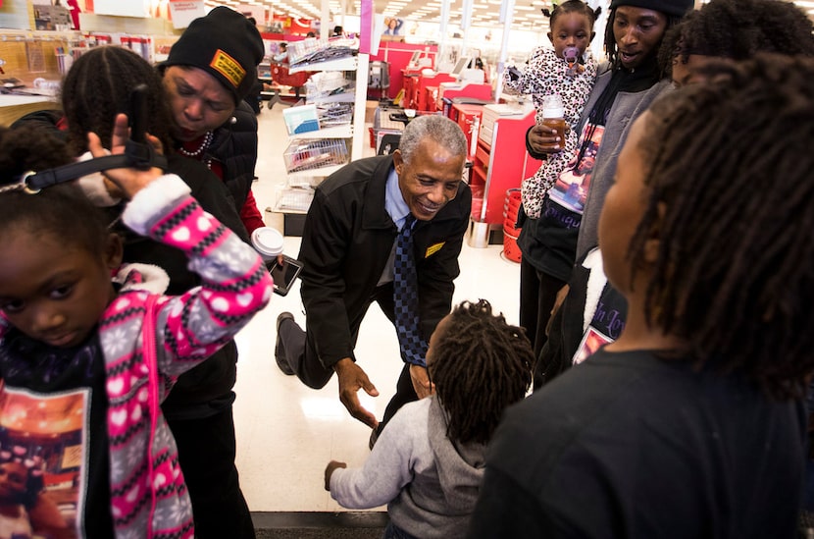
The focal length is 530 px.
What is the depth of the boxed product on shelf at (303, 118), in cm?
451.2
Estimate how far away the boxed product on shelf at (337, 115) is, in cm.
468.4
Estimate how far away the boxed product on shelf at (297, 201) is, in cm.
487.9
